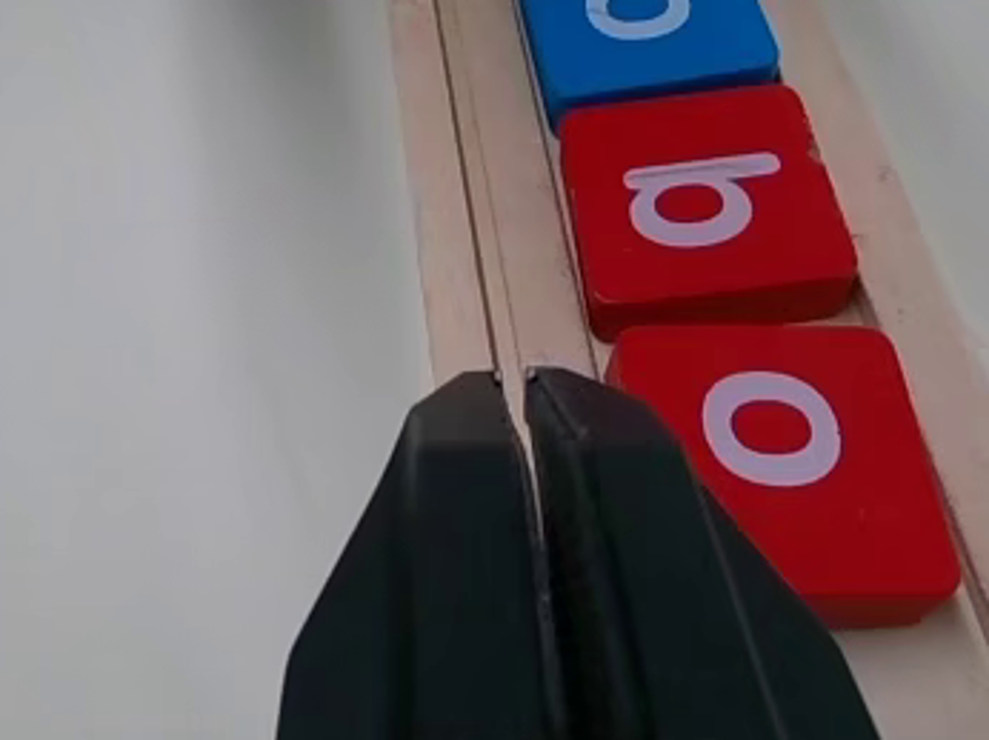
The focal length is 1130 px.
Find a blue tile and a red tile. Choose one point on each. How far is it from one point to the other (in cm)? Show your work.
Blue tile: at (635, 15), depth: about 15.1 cm
Red tile: at (796, 424), depth: about 11.4 cm
Offset across the image: about 5.2 cm
Depth offset = 15.1 - 11.4 = 3.7 cm
Straight-line distance = sqrt(offset across the image^2 + depth offset^2) = sqrt(5.2^2 + 3.7^2) = 6.4 cm
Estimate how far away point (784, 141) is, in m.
0.136
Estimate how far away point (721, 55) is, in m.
0.145
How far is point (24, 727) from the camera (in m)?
0.124
